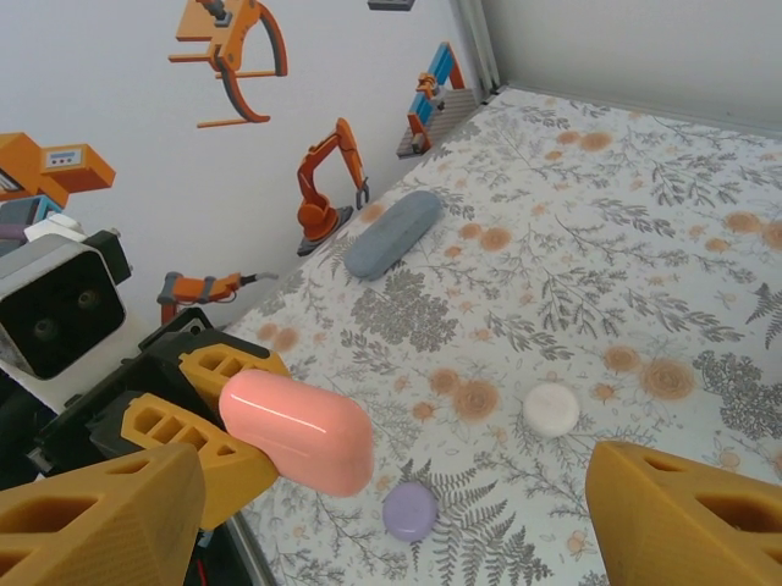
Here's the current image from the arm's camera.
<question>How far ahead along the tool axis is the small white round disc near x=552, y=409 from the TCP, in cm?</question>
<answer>26.9 centimetres in the pointing direction.</answer>
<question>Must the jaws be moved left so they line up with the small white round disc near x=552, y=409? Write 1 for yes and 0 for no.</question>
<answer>0</answer>
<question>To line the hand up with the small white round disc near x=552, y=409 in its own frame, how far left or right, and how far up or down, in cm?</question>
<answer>Shift 14.2 centimetres to the right and 21.1 centimetres down.</answer>
